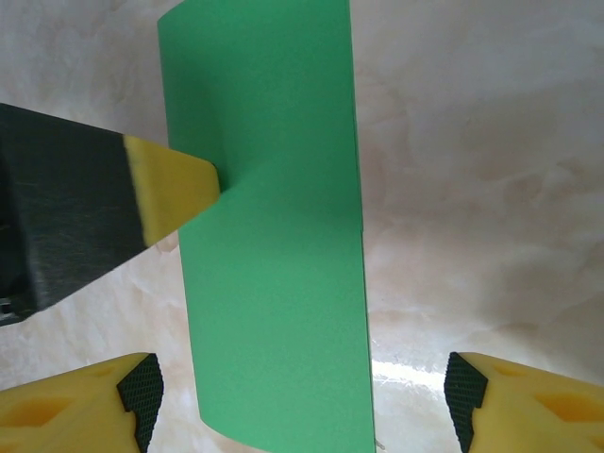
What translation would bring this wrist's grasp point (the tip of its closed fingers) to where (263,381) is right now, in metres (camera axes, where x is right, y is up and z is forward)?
(-0.018, -0.032, 0.072)

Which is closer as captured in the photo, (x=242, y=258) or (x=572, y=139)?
(x=572, y=139)

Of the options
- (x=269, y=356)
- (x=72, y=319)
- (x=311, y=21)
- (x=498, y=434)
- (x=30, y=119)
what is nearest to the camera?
(x=498, y=434)

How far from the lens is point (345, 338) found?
136mm

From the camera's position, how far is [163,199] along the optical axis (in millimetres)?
120

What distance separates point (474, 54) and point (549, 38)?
17mm

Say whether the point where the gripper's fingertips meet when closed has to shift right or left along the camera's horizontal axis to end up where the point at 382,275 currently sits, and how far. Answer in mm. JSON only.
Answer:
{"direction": "right", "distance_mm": 26}

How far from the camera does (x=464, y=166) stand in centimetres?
10.5

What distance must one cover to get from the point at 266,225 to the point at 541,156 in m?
0.096

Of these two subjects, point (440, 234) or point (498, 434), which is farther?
point (440, 234)

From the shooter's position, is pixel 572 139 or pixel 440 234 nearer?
pixel 572 139

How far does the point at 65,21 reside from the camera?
0.721 ft

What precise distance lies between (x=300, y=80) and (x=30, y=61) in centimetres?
23.2

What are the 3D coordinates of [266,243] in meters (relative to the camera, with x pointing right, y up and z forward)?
(-0.015, -0.005, 0.152)

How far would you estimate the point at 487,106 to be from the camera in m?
0.100

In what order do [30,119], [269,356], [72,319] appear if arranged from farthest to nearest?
[72,319], [269,356], [30,119]

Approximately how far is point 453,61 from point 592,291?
0.070m

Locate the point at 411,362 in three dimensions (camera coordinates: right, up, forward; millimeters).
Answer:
(36, -44, 123)

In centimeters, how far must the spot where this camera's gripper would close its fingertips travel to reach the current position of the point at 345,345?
4.7

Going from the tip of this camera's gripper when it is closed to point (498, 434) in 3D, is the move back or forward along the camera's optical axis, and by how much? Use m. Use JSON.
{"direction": "back", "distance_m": 0.023}

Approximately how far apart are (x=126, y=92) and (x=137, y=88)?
10 mm

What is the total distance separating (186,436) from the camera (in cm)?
20.8

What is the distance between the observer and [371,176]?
0.122m

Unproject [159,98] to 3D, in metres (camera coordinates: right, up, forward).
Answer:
(-0.069, 0.064, 0.179)

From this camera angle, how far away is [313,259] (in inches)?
5.50

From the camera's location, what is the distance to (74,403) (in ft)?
0.224
